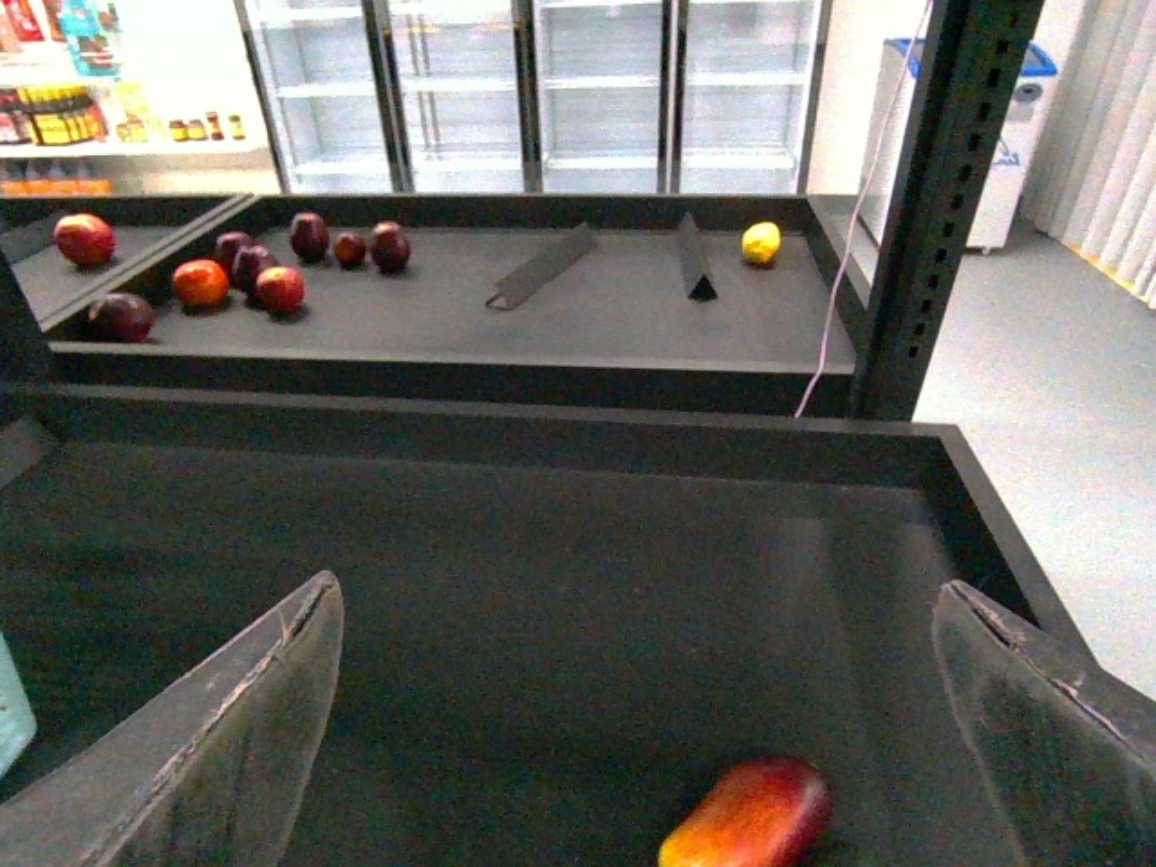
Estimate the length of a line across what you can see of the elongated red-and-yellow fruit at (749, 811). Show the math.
Physical size ≈ 8.6 cm
Opposite edges: (692, 811), (831, 811)
Size in pixels = 831 − 692 = 139 px
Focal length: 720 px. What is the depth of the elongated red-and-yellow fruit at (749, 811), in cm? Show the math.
Distance from the camera = focal length × physical size / size in pixels = 720 × 8.6 / 139 = 44.5 cm
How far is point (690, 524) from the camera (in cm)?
74.2
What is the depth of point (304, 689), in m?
0.09
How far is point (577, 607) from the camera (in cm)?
64.8
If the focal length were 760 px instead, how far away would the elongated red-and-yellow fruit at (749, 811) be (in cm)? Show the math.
Distance from the camera = focal length × physical size / size in pixels = 760 × 8.6 / 139 = 47.0 cm
